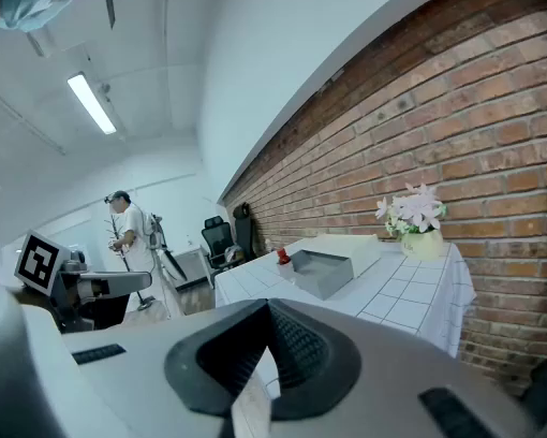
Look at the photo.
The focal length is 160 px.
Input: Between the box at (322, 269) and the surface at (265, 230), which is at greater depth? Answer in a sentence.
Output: Between the box at (322, 269) and the surface at (265, 230), the greater distance from the camera belongs to the surface at (265, 230).
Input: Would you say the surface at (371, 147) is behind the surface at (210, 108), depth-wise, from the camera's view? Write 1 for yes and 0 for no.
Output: 0
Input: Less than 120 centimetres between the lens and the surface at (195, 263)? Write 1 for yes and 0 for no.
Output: 0
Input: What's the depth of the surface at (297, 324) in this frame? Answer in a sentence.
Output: The camera is separated from the surface at (297, 324) by 7.4 centimetres.
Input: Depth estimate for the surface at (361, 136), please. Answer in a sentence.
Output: The surface at (361, 136) appears at a camera distance of 52.6 centimetres.
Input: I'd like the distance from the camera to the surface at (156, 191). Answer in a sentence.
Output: Seen from the camera, the surface at (156, 191) lies at a depth of 263.4 centimetres.
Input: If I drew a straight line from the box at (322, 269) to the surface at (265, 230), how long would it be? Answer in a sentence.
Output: The segment joining the box at (322, 269) and the surface at (265, 230) has a length of 114.2 centimetres.
